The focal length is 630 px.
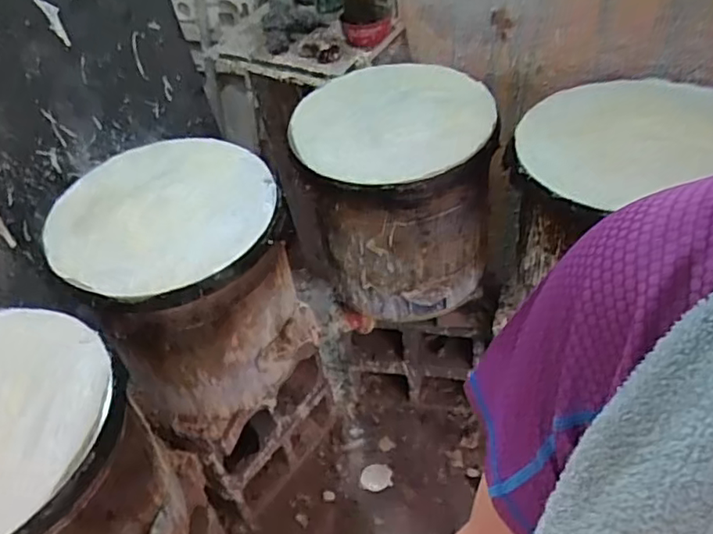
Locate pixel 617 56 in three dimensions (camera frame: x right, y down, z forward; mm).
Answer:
(550, -445, 1328)

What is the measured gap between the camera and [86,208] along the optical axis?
1.071 m

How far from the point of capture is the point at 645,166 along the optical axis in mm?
1056

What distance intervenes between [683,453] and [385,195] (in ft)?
3.110

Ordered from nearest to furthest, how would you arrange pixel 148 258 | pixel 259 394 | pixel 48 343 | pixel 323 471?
pixel 48 343, pixel 148 258, pixel 259 394, pixel 323 471

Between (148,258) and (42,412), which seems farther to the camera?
(148,258)

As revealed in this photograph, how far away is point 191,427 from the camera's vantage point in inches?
50.88

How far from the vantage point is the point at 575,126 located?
3.737 ft

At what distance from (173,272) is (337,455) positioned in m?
0.989

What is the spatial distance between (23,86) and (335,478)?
1.242 metres

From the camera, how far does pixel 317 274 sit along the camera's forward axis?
2.593 m

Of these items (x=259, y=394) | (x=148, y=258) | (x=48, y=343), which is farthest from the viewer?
(x=259, y=394)

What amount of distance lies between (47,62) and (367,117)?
638mm

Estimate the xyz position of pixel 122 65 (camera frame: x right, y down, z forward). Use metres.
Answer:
(-0.526, -0.452, 1.413)

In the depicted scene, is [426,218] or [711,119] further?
[426,218]

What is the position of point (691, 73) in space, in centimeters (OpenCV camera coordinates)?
(69.1, -39.9, 129.8)

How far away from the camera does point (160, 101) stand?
1.543 m

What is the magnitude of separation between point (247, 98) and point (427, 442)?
1316 mm

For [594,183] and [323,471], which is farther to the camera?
[323,471]

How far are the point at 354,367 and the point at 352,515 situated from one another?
16.04 inches

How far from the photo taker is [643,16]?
4.153 ft

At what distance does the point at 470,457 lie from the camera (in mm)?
1774

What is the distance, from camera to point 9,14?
116.6 cm
